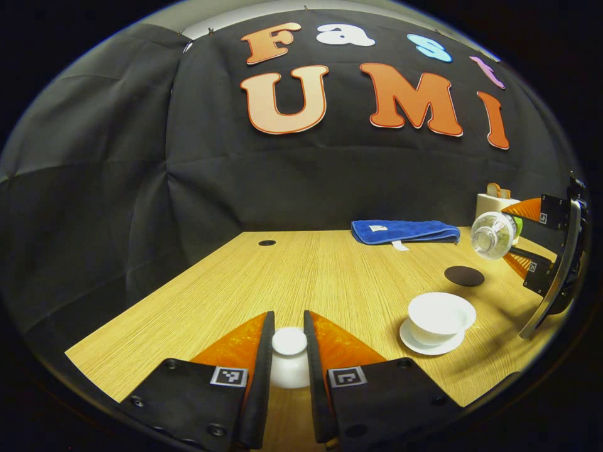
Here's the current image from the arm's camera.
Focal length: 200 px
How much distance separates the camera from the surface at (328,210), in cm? 70.4 cm
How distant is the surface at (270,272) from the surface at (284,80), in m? 0.722 m
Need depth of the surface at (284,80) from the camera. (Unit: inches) 21.2 in
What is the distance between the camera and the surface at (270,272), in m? 0.441 m
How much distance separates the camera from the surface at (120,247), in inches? 16.1 in
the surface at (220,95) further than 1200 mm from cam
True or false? false
